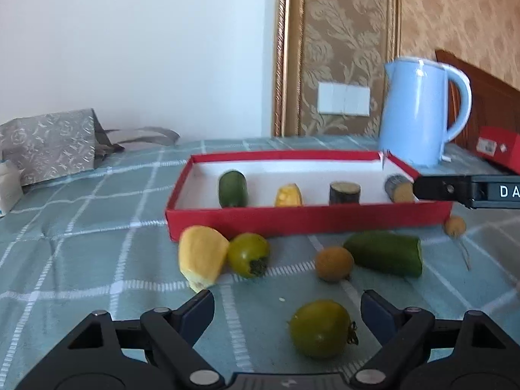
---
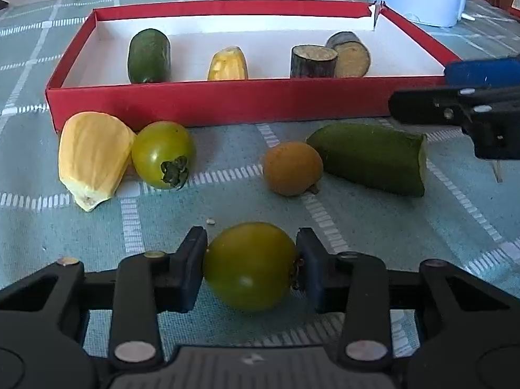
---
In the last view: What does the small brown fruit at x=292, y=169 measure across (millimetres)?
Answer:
~32 millimetres.
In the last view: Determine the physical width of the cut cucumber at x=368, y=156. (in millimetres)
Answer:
~35 millimetres.
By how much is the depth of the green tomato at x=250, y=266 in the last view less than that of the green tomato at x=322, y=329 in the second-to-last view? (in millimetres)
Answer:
20 millimetres.
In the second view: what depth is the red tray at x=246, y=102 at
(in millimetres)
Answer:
~245 millimetres.
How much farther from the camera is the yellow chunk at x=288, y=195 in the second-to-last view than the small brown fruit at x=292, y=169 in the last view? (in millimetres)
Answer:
69 millimetres.
